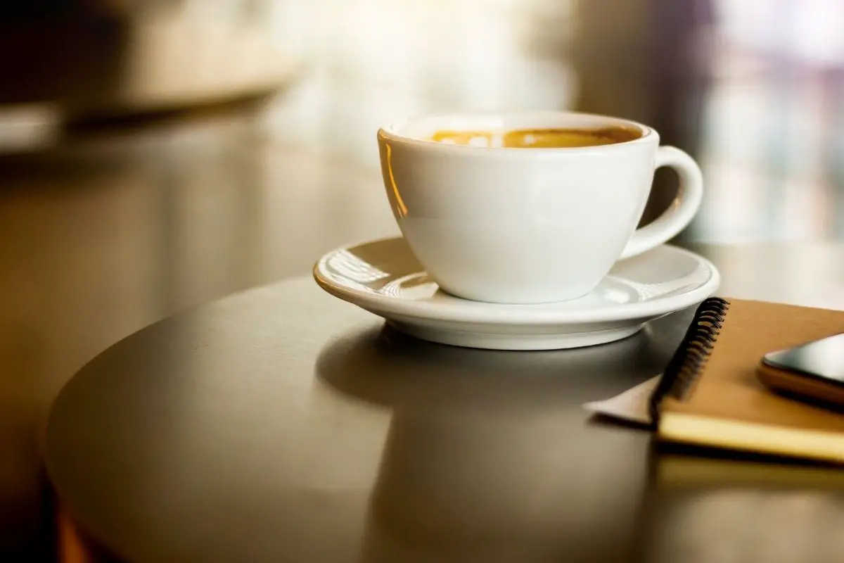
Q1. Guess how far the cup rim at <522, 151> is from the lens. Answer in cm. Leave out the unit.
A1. 52.9

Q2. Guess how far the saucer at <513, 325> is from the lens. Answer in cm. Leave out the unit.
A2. 52.3

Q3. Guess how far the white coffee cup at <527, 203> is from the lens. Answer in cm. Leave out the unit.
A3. 53.5

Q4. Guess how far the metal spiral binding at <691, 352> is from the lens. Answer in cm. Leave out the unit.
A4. 51.0

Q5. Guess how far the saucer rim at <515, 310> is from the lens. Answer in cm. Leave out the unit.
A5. 52.7

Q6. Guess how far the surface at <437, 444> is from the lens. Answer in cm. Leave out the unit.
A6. 47.5

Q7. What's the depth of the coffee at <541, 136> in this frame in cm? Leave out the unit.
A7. 62.3

